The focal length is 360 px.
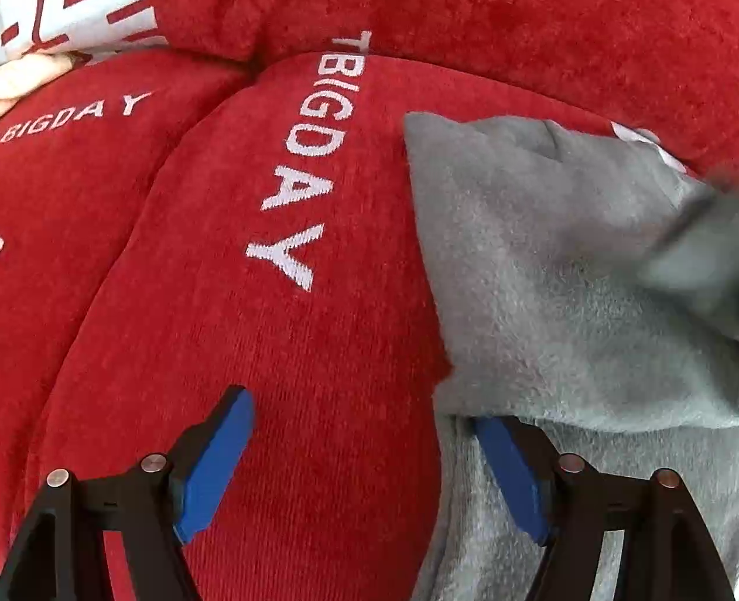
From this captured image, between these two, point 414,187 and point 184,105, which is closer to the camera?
point 414,187

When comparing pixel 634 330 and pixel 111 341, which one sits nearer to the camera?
pixel 634 330

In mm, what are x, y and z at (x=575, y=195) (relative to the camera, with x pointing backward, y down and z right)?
(-156, -52, 105)

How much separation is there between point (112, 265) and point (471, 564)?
0.224 meters

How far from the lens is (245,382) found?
131mm

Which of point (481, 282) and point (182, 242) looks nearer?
point (481, 282)

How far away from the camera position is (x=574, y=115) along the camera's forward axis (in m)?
0.210

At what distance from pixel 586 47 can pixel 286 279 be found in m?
0.235

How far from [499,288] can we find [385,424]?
63mm

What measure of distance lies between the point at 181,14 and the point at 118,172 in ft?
0.471

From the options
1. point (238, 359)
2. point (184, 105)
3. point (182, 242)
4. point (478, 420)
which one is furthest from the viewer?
point (184, 105)

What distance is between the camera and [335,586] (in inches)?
3.85

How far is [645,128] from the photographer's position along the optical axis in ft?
0.663

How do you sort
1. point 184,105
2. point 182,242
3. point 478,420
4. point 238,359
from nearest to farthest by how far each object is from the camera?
point 478,420, point 238,359, point 182,242, point 184,105

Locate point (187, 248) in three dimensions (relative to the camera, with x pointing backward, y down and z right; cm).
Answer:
(-16.1, -2.5, -8.9)

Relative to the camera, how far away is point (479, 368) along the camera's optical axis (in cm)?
10.7

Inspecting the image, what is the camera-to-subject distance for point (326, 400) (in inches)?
5.04

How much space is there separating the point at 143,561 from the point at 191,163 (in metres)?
0.213

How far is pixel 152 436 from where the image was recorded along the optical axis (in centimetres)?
12.1

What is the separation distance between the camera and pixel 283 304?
0.144 meters

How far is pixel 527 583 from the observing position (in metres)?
0.088

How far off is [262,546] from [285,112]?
0.752 ft

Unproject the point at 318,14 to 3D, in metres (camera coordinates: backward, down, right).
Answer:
(-0.196, -0.202, -0.035)
